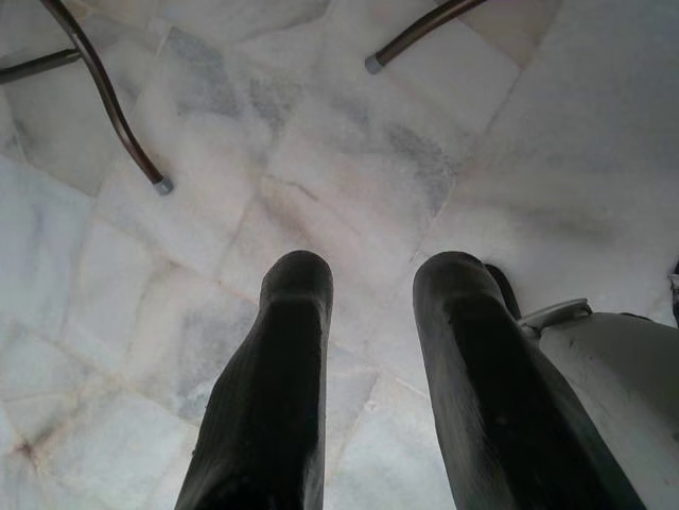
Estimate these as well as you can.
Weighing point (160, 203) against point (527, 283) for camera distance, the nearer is point (527, 283).
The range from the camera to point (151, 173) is 68.4 centimetres.
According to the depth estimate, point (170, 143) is 72.4 centimetres from the camera.
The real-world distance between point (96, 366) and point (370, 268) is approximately 52.0 centimetres.
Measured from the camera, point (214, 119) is 70.6 centimetres away.
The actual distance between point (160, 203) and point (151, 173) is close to 6.2 centimetres.
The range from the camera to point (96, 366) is 77.7 centimetres.
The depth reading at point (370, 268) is 65.6 centimetres.
